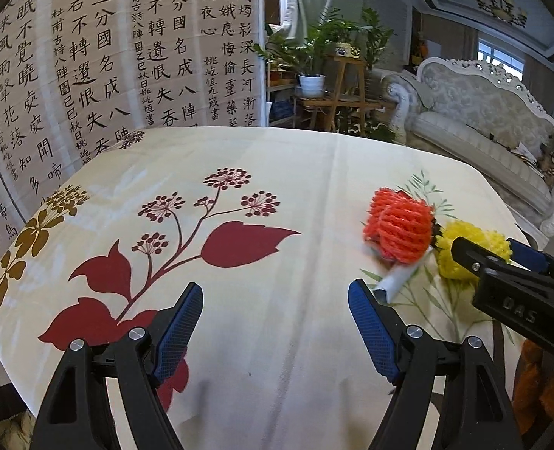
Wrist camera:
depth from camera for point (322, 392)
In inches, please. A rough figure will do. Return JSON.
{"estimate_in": 4}
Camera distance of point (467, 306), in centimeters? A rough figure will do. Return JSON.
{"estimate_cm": 14}
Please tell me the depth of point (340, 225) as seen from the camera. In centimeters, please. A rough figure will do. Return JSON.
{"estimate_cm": 22}
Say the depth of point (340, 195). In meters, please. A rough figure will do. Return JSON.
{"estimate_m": 0.26}
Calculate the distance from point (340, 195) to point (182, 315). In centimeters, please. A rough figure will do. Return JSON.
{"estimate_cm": 22}
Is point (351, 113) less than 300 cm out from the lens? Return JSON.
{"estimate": true}
